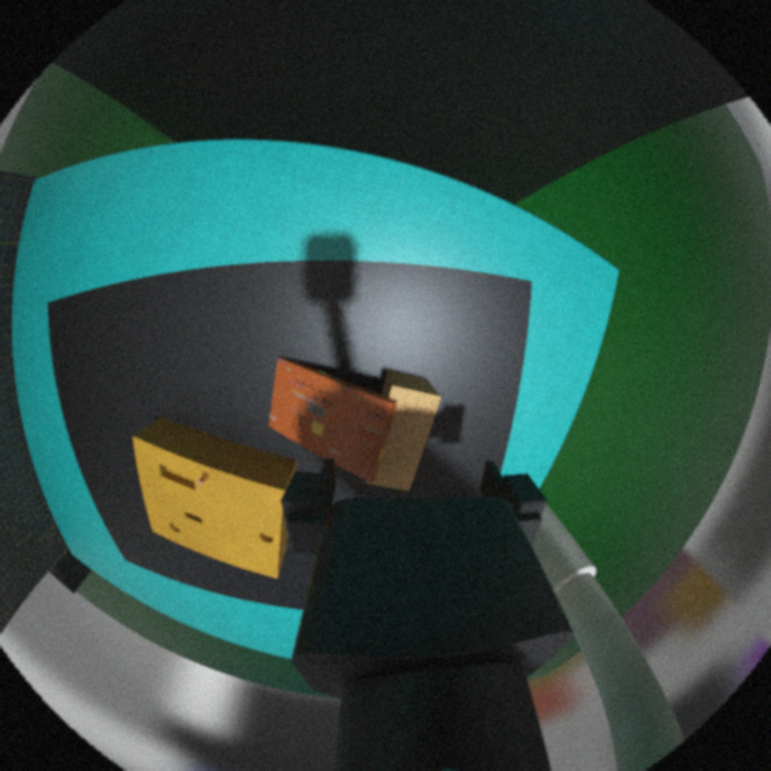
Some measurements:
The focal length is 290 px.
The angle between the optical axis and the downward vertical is 16 deg.
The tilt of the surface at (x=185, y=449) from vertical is 1 deg.
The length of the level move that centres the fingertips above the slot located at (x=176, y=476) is 7 inches.
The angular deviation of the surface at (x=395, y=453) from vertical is 90 deg.
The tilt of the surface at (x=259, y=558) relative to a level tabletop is 0 deg.
